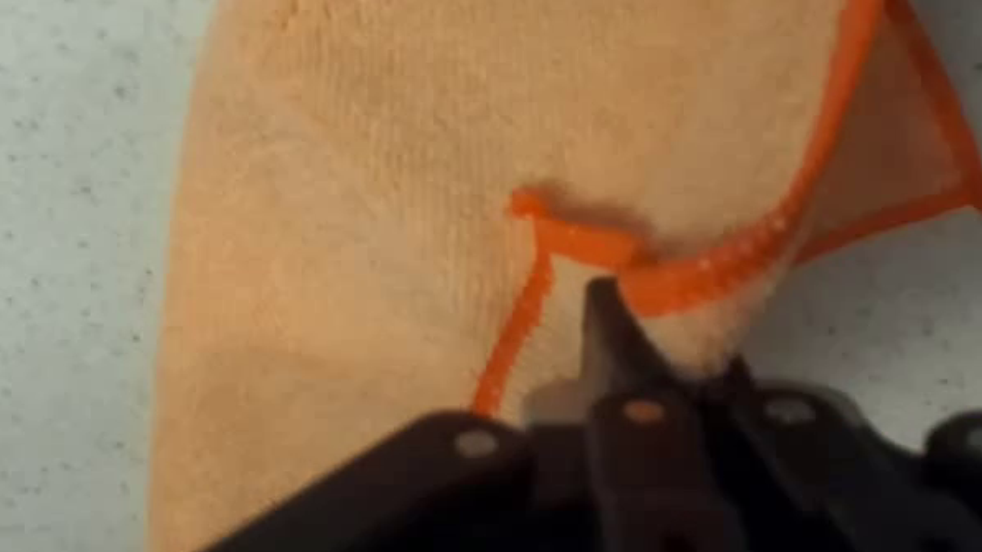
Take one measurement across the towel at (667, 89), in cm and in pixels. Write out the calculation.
Physical span ~ 16.3 cm
Opposite edges: (193, 89), (951, 89)
Span in pixels = 951 - 193 = 758 px
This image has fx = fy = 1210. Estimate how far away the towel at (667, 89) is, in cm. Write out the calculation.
Depth = focal length * physical span / span in pixels = 1210 * 16.3 / 758 = 26.0 cm
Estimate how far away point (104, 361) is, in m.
0.303
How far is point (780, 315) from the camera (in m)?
0.289
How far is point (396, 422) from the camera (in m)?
0.291
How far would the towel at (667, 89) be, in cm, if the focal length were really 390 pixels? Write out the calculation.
Depth = focal length * physical span / span in pixels = 390 * 16.3 / 758 = 8.4 cm
